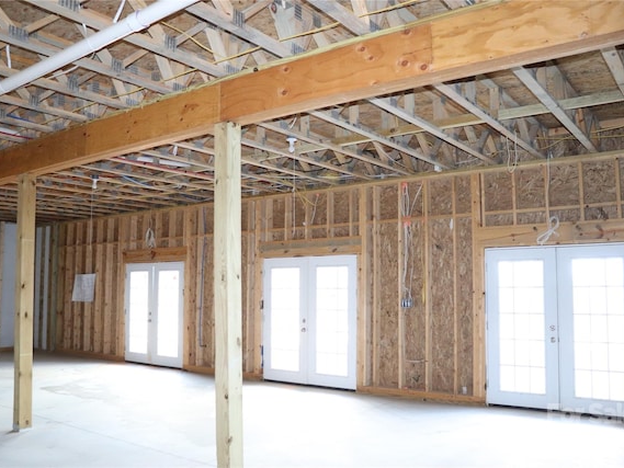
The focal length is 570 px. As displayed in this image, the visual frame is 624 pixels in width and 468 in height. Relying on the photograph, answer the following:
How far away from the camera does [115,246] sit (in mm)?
12885

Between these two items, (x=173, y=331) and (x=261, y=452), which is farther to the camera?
(x=173, y=331)

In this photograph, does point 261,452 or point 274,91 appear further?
point 261,452

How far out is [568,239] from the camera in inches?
285

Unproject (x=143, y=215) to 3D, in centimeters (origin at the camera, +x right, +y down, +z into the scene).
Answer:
(-364, -40, 1236)

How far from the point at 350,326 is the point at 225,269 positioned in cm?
501

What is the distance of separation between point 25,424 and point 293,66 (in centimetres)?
518

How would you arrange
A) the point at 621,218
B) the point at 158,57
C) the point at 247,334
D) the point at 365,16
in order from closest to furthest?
the point at 365,16
the point at 158,57
the point at 621,218
the point at 247,334

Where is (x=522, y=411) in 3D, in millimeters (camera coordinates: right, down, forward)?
(2679, 2261, 7314)

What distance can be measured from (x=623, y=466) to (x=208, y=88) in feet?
16.2

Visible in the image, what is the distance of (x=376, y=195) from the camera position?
351 inches

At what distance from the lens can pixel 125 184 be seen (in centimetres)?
913

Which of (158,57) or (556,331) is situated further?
(556,331)

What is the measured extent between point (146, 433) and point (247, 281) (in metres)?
4.16

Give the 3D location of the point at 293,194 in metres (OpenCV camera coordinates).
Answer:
(-0.32, -0.68, 9.89)

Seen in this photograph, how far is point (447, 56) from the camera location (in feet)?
11.0

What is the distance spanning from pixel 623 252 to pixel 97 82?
6.20 meters

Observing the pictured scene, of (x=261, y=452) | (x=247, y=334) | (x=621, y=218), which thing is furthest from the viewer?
(x=247, y=334)

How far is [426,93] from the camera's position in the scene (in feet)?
19.7

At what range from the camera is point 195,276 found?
1118 cm

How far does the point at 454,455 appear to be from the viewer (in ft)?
18.1

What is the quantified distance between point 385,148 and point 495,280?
2.36 m

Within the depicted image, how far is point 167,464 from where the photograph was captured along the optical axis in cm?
529
